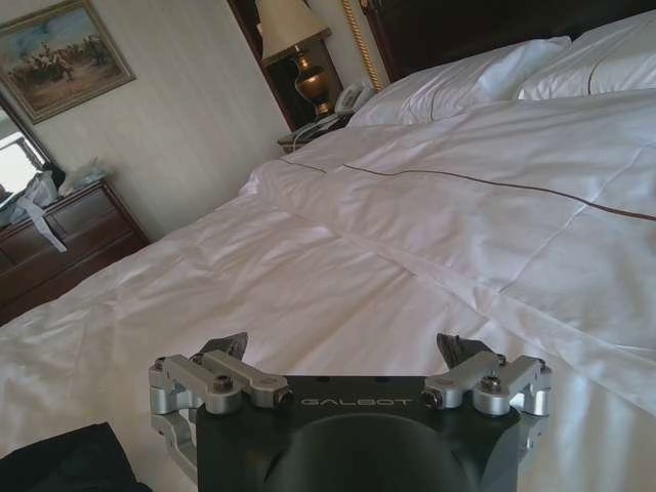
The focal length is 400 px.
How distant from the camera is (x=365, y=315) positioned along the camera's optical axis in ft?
1.901

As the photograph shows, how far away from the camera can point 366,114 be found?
1698 millimetres

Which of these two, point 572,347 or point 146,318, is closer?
point 572,347

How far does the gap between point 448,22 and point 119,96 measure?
2580 millimetres

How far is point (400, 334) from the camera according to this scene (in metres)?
0.514

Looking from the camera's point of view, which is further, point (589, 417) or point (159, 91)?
point (159, 91)

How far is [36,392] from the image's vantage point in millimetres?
864

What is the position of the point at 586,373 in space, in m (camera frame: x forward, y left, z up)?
(0.360, -0.239, -0.113)

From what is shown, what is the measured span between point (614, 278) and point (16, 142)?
11.657 ft

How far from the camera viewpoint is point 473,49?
5.183 feet

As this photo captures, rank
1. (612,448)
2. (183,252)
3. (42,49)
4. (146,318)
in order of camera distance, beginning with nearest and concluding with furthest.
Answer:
(612,448), (146,318), (183,252), (42,49)

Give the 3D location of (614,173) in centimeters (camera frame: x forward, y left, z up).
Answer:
(51.9, -38.0, 9.8)

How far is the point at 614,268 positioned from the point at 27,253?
3159 millimetres

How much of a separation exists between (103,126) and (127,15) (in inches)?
33.50

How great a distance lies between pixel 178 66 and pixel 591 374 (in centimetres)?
358.1

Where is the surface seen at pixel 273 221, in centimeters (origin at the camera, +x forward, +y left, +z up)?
(116.0, 14.5, 7.8)

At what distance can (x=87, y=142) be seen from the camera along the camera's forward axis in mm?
3059

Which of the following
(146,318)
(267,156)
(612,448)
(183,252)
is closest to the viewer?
(612,448)

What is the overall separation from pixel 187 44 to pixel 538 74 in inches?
119.05

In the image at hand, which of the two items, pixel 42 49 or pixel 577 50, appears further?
pixel 42 49

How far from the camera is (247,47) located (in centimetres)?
343.5

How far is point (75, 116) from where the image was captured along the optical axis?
2.990 metres

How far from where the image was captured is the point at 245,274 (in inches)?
35.47
